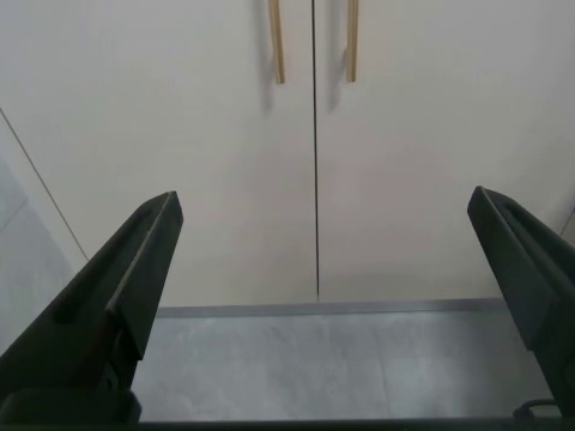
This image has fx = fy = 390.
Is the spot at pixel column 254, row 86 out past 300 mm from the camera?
yes
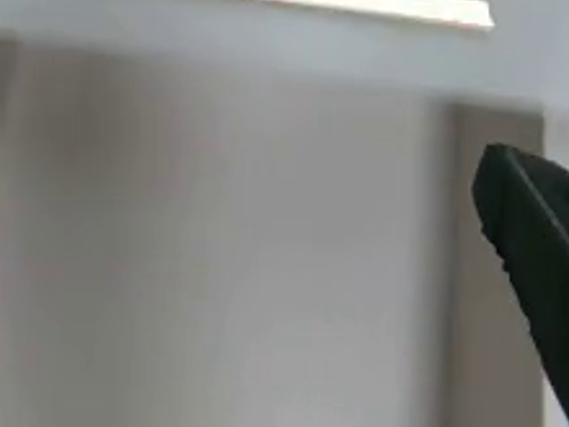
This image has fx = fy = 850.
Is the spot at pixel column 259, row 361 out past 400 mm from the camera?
yes
